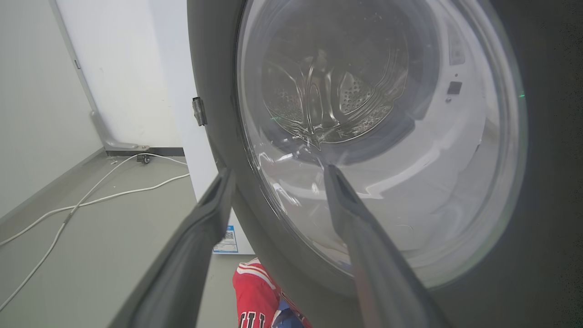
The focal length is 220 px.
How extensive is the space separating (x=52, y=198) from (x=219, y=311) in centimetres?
84.3

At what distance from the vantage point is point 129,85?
952 millimetres

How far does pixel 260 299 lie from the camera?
0.382 meters

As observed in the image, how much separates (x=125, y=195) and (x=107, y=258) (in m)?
0.311

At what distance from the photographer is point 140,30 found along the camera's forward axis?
83.1 centimetres

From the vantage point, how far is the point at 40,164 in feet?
2.558

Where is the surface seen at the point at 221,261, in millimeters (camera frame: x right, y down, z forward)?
(-193, 296, 630)

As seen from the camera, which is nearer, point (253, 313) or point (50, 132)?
point (253, 313)

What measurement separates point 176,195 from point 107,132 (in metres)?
0.543

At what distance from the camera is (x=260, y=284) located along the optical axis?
40.3 cm

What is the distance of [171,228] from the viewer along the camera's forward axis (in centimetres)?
74.3

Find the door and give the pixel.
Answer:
(537, 228)

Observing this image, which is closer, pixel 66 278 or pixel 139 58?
pixel 66 278

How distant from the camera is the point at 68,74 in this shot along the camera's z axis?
86.8 centimetres

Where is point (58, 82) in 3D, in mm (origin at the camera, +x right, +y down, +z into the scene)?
(-903, -293, 833)

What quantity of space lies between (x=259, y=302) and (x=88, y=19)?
114.4 centimetres

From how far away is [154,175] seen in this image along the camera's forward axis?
1007 mm
